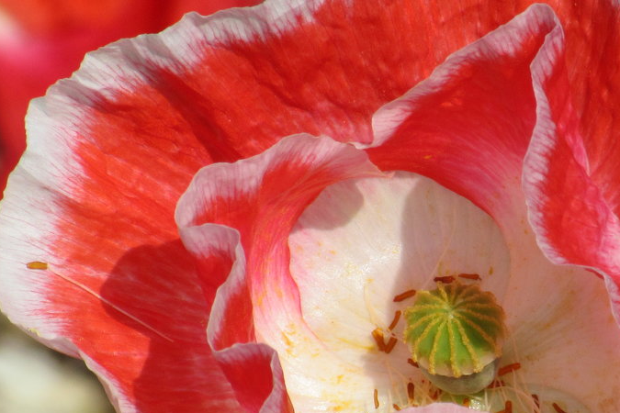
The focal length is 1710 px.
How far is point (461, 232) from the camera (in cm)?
21.3
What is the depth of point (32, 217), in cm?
19.2
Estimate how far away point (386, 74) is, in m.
0.195
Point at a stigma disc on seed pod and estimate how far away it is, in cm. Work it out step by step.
Location: (456, 336)
Edge pixels: (443, 284), (469, 393)
Apparent span = sqrt((469 - 443)**2 + (393 - 284)**2) = 112 px
Actual span ~ 1.4 cm
Distance from the camera = focal length * actual span / apparent span = 1710 * 1.4 / 112 = 21.4 cm
